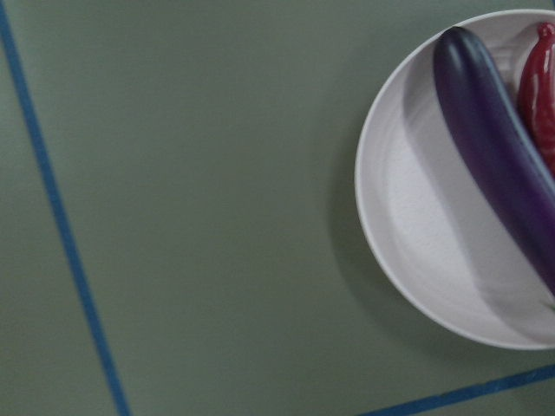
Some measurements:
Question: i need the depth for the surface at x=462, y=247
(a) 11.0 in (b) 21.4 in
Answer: a

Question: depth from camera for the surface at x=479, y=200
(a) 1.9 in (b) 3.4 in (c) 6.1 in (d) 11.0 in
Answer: d

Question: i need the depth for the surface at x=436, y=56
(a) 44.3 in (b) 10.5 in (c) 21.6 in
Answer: b

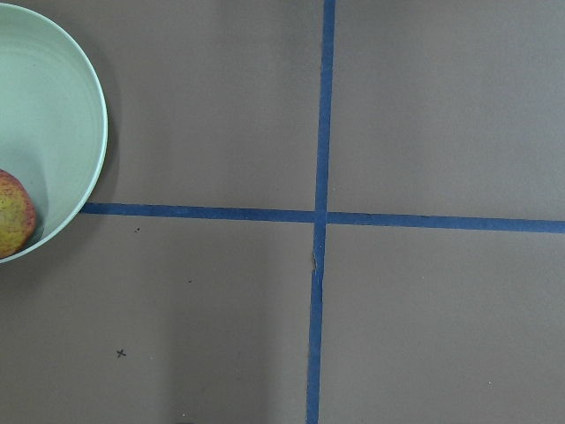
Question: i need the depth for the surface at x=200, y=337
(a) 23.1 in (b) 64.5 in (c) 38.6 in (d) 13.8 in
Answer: d

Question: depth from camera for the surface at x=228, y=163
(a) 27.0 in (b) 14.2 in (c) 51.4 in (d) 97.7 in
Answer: b

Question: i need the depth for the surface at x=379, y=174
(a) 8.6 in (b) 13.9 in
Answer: b

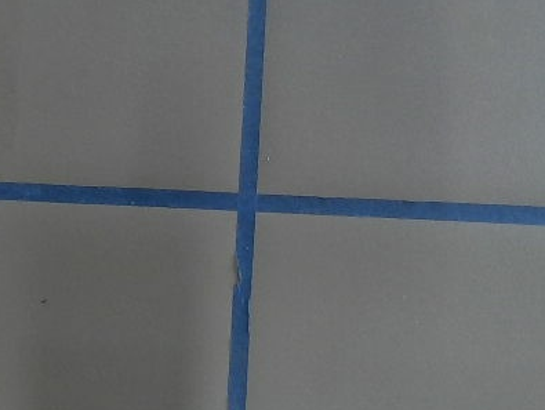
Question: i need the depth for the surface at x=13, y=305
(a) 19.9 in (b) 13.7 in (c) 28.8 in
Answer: b

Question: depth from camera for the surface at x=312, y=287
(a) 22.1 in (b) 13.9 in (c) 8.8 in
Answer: b

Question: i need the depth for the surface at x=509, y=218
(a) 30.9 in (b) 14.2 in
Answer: b

